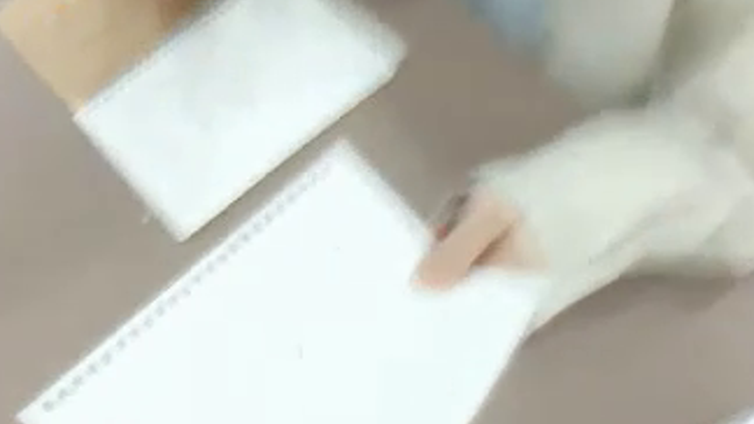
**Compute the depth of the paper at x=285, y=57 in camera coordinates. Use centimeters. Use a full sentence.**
From the look of it, the paper at x=285, y=57 is 60.6 centimeters from the camera.

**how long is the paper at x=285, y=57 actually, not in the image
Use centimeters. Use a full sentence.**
The true length of the paper at x=285, y=57, not its pixel size, is 21.4 centimeters.

